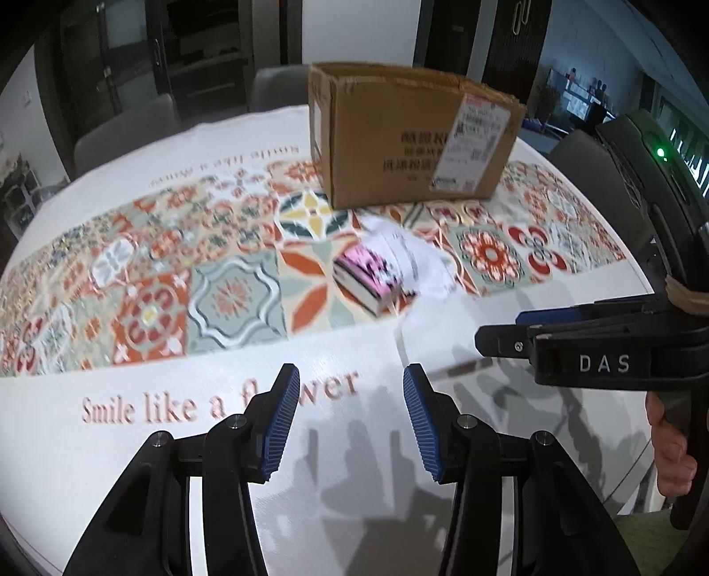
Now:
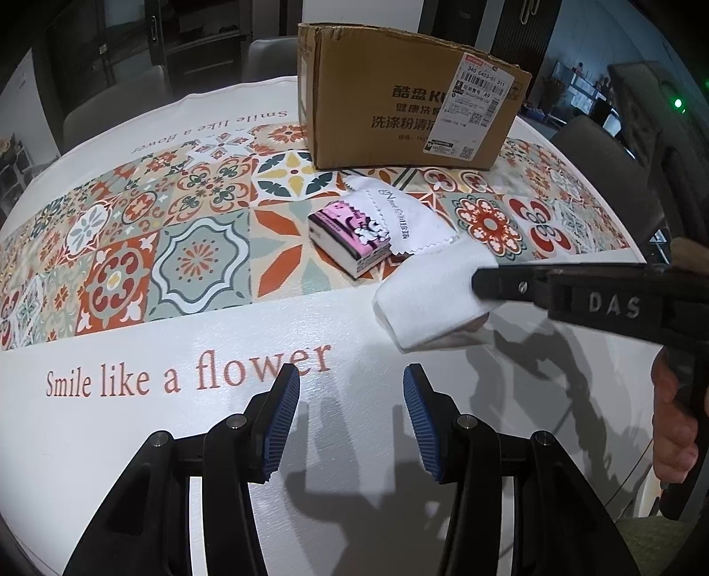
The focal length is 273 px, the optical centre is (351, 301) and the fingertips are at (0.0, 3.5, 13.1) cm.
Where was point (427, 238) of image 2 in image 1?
[436, 280]
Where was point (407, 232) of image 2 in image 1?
[417, 273]
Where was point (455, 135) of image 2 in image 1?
[457, 172]
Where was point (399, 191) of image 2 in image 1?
[409, 232]
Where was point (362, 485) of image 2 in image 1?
[385, 497]
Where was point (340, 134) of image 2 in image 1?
[354, 179]
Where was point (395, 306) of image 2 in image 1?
[411, 340]
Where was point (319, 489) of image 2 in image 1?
[344, 504]
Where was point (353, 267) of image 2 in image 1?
[374, 305]
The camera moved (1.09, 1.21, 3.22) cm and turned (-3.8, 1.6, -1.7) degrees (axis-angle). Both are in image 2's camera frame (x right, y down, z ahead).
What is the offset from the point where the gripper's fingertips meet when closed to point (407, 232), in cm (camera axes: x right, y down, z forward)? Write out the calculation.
In image 1: (417, 273)
Lens distortion: small
Corrected for the turn = (417, 273) rotated by (3.8, -1.6, 1.7) degrees = (411, 257)
Disparity in y = 257 - 232 = 25 px
Pixels from centre = 257 - 301 = -44 px
Depth = (focal length × move down - pixels from centre × move ahead) / disparity = (273 × 1.21 - (-44) × 3.22) / 25 = (330.33 - (-141.68)) / 25 = 472.01 / 25 = 18.9 cm
Right of the camera ≈ 4.0 cm
Down from the camera ≈ -4.9 cm
Offset = (right, down, depth) - fingertips = (4.0, -4.9, 18.9) - (0.0, 3.5, 13.1) = (4.0, -8.4, 5.8) cm
Would closing now pinch that exact spot? no
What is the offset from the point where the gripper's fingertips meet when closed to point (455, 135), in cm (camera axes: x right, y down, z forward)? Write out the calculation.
In image 1: (457, 172)
Lens distortion: too large to triangulate
Depth by eye ≈ 24.3 cm
Right of the camera ≈ 11.4 cm
Down from the camera ≈ -18.1 cm
Offset = (right, down, depth) - fingertips = (11.4, -18.1, 24.3) - (0.0, 3.5, 13.1) = (11.4, -21.6, 11.2) cm
Would closing now pinch that exact spot? no
